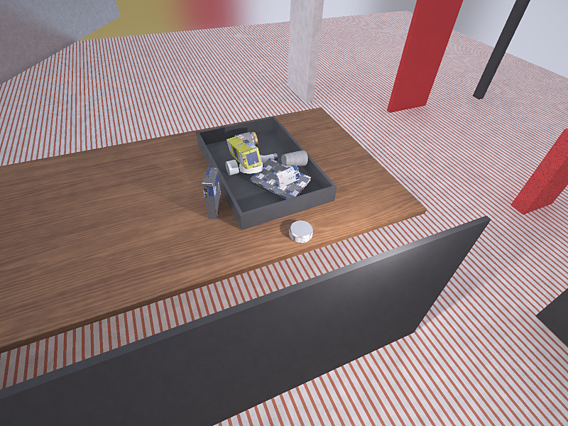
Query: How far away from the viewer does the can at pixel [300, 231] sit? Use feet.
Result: 3.9ft
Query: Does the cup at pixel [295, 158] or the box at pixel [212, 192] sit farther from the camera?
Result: the cup
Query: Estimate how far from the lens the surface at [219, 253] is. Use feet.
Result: 3.7ft
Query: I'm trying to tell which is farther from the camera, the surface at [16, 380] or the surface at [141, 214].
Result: the surface at [16, 380]
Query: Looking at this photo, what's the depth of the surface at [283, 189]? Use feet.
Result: 4.4ft
